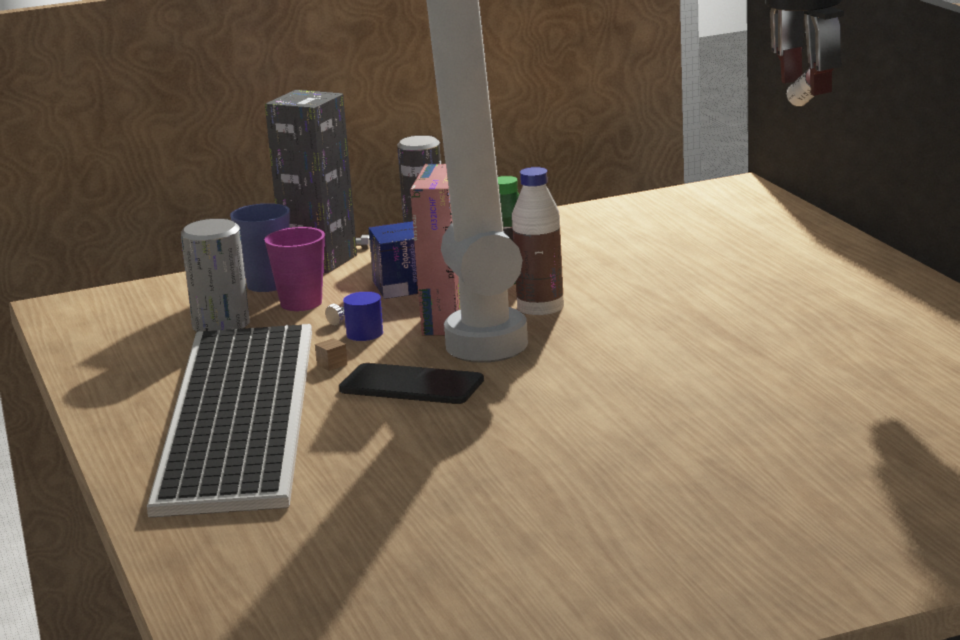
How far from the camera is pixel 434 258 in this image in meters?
2.103

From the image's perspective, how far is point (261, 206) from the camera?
7.625ft

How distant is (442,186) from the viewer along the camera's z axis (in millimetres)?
2079

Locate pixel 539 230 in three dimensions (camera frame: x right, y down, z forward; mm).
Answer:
(67, -100, 2142)

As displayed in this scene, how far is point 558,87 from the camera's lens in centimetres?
277.2

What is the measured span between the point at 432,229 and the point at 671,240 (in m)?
0.417

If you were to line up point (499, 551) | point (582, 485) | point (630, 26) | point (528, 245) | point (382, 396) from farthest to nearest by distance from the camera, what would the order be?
point (630, 26) > point (528, 245) > point (382, 396) > point (582, 485) > point (499, 551)

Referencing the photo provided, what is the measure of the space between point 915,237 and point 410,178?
2.033ft

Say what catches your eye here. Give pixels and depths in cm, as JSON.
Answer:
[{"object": "cup", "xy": [254, 241], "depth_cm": 227.3}, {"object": "cylinder", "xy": [363, 316], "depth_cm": 212.6}]

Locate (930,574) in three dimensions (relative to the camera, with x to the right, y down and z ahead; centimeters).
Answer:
(37.1, 21.0, 157.7)

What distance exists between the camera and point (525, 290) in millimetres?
2173

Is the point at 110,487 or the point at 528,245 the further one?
the point at 528,245

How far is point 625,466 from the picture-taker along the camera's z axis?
1.799 meters

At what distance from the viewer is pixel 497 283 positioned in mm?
2031

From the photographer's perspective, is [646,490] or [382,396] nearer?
[646,490]

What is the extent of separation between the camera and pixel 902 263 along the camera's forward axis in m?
2.264

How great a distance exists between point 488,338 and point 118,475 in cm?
42.8

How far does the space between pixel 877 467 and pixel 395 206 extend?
3.713 feet
